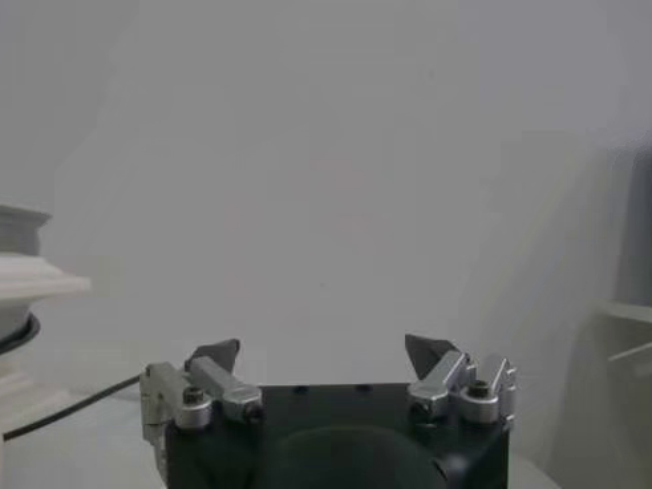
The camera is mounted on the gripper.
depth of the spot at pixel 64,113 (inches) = 20.4
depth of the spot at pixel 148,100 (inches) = 20.9
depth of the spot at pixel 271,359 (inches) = 21.6
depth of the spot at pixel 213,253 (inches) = 21.4
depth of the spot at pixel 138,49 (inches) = 20.7
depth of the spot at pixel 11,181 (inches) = 20.1
